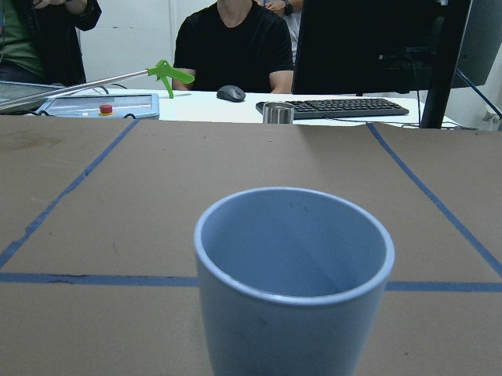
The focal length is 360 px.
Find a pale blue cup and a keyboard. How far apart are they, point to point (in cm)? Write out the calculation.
Pale blue cup: at (295, 262), depth: about 19.1 cm
Keyboard: at (354, 107), depth: about 108.0 cm
Difference across the image: about 39.6 cm
Depth difference = 108.0 - 19.1 = 88.9 cm
Total distance = sqrt(difference across the image^2 + depth difference^2) = sqrt(39.6^2 + 88.9^2) = 97.3 cm
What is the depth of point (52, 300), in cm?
25.0
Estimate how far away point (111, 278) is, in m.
0.272
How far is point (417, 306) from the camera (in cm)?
25.6
